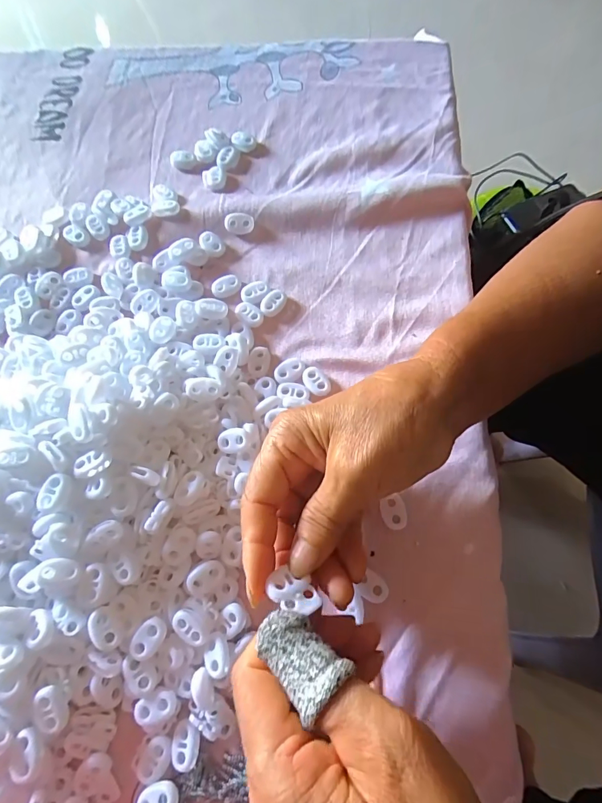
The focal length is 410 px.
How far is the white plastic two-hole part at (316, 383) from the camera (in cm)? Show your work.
Edge pixels: (305, 368), (327, 395)
Actual span: about 2.4 cm
Span in pixels = sqrt((327 - 305)^2 + (395 - 368)^2) = 35 px
Depth = focal length * actual span / span in pixels = 410 * 2.4 / 35 = 28.1 cm
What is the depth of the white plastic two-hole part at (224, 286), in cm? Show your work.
Edge pixels: (212, 293), (239, 280)
Actual span: about 2.3 cm
Span in pixels = sqrt((239 - 212)^2 + (293 - 280)^2) = 30 px
Depth = focal length * actual span / span in pixels = 410 * 2.3 / 30 = 31.4 cm
